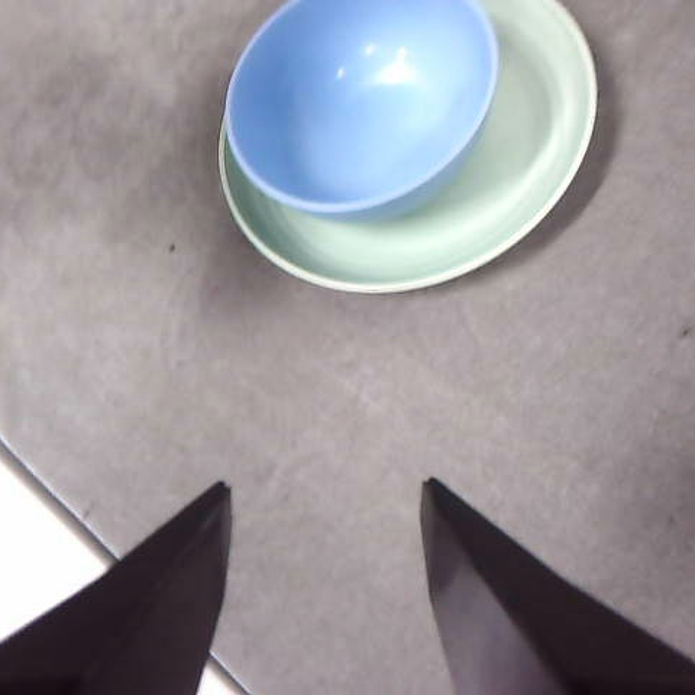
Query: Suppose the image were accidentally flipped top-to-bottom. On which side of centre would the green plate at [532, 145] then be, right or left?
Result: right
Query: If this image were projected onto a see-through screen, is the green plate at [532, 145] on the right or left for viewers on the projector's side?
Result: right
